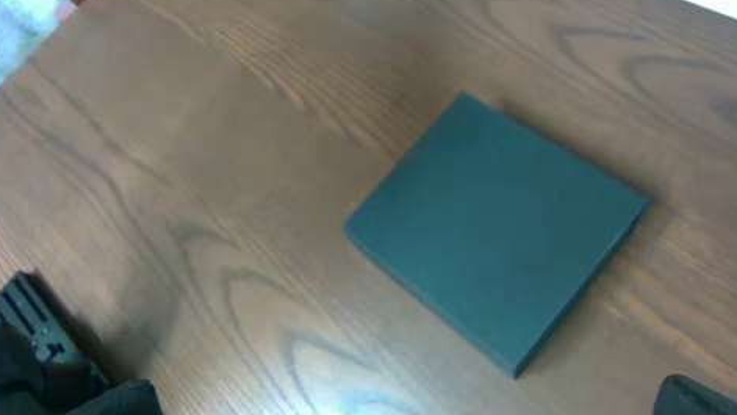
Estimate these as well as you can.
the spot at x=487, y=396 z-depth	460 mm
nearer item, the spot at x=0, y=340 vs the spot at x=221, y=235	the spot at x=0, y=340
the spot at x=398, y=113 depth (from camera)	615 mm
